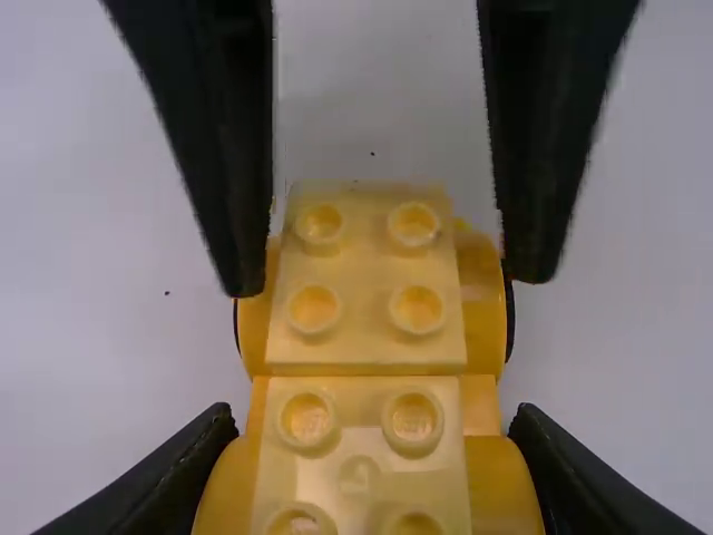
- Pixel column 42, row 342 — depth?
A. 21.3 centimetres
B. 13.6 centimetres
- B. 13.6 centimetres
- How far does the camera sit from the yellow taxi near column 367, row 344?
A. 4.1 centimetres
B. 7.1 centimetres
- B. 7.1 centimetres
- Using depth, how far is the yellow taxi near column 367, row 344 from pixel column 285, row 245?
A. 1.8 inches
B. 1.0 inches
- B. 1.0 inches
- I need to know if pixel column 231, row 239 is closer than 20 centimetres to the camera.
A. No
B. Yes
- B. Yes
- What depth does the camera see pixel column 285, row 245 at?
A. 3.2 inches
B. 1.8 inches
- A. 3.2 inches
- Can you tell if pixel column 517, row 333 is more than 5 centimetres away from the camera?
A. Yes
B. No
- A. Yes
